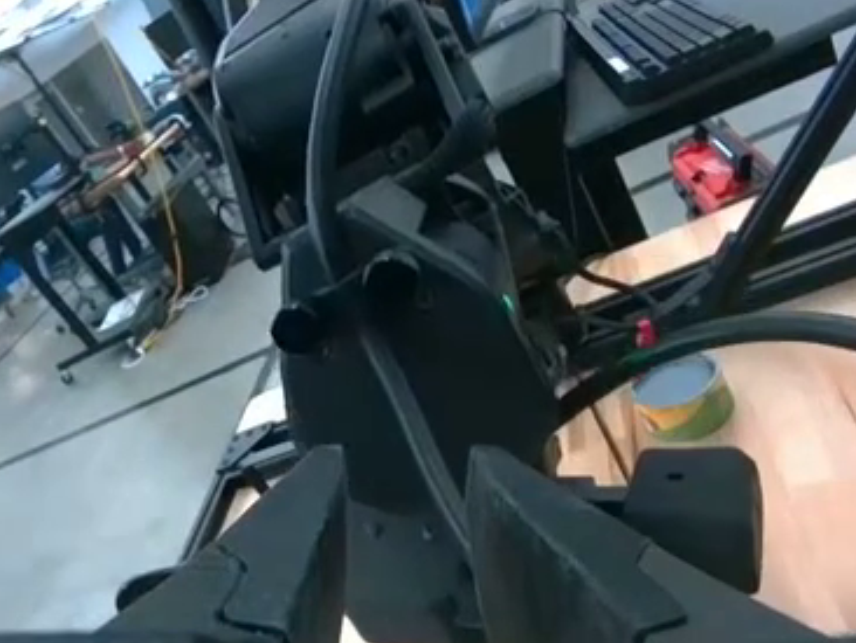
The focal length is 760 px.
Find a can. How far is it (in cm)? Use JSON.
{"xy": [684, 396], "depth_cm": 52.4}
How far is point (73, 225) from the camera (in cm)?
484.9
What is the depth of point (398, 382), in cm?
18.4
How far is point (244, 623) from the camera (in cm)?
5.9
